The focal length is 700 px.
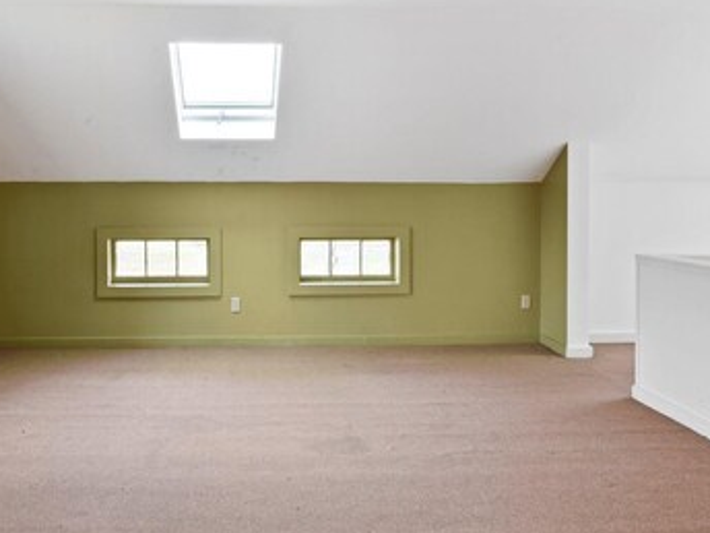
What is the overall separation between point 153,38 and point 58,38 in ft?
1.86

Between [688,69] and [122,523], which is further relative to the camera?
[688,69]

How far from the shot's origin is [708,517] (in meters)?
2.99

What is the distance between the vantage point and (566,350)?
5470 mm

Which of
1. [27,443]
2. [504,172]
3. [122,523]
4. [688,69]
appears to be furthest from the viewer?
[504,172]

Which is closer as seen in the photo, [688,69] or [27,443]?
[27,443]

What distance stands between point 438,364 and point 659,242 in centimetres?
218

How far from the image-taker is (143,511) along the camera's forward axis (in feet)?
9.07

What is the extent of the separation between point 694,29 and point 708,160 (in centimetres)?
154

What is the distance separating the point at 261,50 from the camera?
4.60m

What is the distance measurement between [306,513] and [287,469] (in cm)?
42

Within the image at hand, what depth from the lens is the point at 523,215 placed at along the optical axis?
5.82 metres

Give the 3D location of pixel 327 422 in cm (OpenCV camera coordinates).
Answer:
(-17, 82, 387)

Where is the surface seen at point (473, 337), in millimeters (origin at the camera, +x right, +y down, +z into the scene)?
(915, 543, 5841)

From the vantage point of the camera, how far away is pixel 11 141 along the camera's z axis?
4.67 meters

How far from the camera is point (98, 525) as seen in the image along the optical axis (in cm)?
263

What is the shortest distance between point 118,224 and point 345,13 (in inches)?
98.3

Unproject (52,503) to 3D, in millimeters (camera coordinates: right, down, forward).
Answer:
(-1220, 944, 2789)

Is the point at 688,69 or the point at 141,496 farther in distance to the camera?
the point at 688,69

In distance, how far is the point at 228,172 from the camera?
5.20 m

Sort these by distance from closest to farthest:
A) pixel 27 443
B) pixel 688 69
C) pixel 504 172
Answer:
pixel 27 443 < pixel 688 69 < pixel 504 172

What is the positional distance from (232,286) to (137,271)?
778 millimetres

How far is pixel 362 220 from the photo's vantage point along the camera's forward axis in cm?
557
